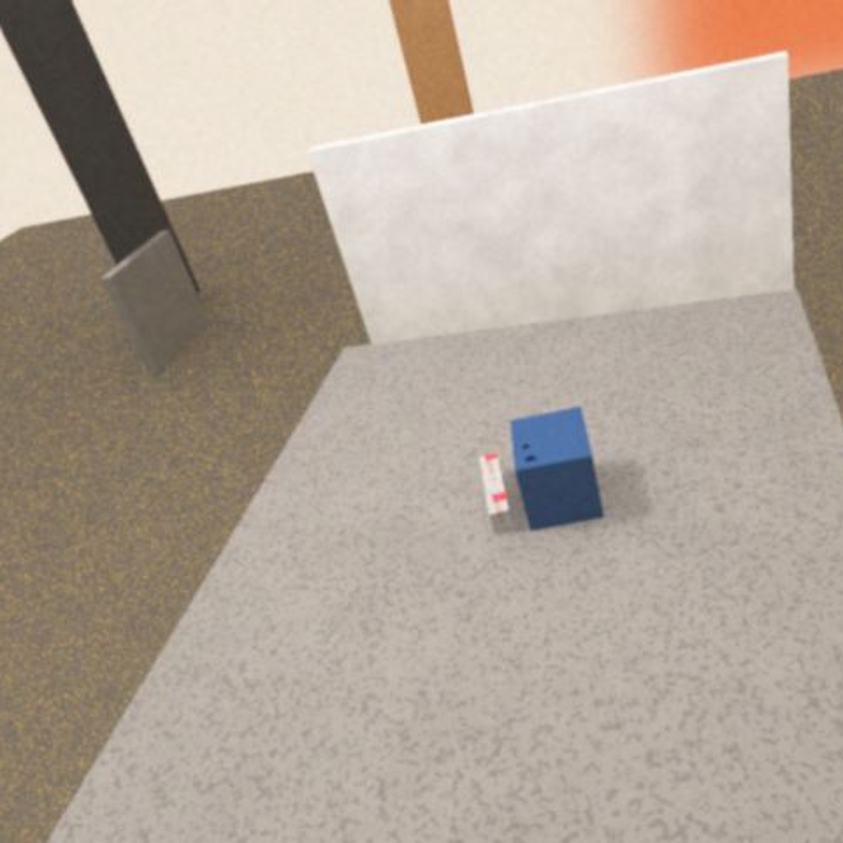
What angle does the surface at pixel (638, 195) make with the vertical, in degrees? 0 deg.
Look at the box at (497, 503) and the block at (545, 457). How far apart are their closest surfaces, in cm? 1.4 cm.
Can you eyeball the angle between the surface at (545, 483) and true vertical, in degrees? 0 deg.
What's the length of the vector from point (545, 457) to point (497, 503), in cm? 7.1 cm.
